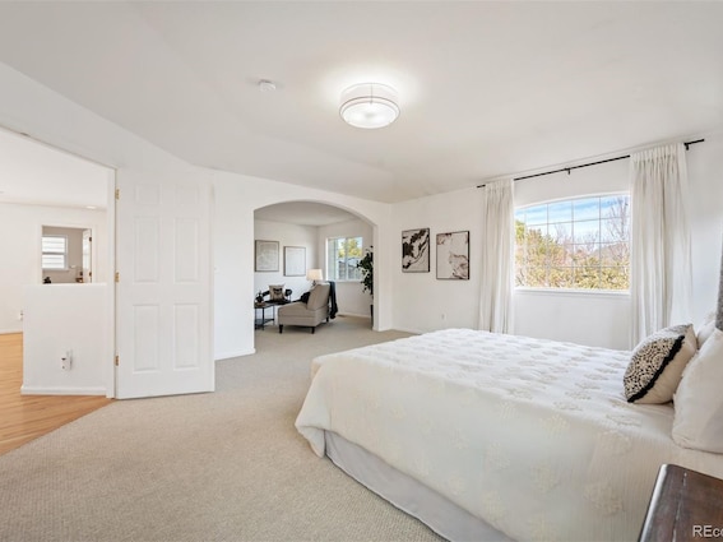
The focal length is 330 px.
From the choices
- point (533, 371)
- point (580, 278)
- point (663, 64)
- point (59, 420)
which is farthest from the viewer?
point (580, 278)

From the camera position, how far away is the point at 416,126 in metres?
3.23

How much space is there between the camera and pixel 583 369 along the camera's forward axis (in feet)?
5.98

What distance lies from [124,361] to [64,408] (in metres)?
0.55

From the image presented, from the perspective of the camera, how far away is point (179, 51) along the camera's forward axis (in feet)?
7.01

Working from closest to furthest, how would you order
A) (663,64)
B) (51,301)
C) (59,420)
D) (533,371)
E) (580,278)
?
(533,371) < (663,64) < (59,420) < (51,301) < (580,278)

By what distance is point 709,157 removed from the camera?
3280 millimetres

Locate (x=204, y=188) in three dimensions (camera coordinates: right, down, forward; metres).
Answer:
(-1.60, -0.85, 3.38)

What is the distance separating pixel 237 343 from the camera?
15.5 ft

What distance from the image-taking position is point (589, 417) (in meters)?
1.21

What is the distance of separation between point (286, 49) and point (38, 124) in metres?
1.89

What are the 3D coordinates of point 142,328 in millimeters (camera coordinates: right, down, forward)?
(-2094, 549, 3182)

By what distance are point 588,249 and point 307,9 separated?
4.18 metres

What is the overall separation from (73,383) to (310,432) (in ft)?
9.09

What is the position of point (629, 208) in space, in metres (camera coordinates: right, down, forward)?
(3.18, -0.74, 3.84)

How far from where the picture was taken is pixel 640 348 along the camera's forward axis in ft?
4.96

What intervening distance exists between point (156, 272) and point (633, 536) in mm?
3696

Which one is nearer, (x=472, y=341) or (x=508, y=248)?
(x=472, y=341)

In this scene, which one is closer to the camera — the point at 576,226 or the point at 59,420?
the point at 59,420

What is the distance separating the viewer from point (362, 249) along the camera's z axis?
856 cm

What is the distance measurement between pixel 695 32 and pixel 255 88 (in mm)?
2876

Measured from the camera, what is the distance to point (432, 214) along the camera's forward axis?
19.3 feet

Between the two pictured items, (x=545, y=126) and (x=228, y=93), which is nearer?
(x=228, y=93)
